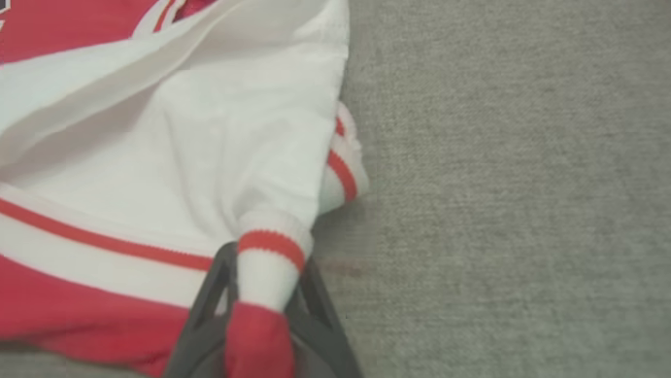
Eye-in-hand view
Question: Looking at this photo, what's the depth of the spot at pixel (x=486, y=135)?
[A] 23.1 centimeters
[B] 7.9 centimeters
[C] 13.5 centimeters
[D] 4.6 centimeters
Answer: [C] 13.5 centimeters

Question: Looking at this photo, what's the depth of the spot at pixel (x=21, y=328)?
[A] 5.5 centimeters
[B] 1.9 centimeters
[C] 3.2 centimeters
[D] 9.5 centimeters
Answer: [D] 9.5 centimeters

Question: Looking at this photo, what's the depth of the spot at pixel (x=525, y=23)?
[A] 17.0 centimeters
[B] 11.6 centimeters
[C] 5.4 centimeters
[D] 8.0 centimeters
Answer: [A] 17.0 centimeters

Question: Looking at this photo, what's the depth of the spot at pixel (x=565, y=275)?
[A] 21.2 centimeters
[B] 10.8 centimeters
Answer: [B] 10.8 centimeters

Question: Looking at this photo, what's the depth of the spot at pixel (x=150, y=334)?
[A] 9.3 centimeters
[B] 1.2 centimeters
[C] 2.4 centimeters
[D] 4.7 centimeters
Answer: [A] 9.3 centimeters

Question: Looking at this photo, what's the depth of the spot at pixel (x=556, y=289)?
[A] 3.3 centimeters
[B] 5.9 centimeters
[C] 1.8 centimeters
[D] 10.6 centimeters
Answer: [D] 10.6 centimeters

